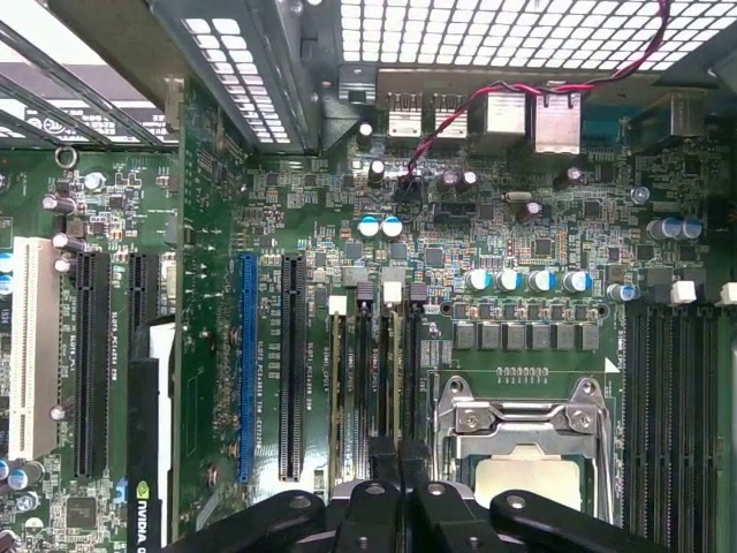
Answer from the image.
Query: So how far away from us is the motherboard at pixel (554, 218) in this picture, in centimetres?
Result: Estimated at 19 centimetres.
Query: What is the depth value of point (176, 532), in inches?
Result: Maybe 5 inches.
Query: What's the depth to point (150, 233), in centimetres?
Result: About 19 centimetres.
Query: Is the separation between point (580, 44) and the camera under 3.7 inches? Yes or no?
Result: no
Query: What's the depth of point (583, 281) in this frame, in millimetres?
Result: I'd estimate 184 millimetres.
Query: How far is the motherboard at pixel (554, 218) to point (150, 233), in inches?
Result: I'd say 7 inches.
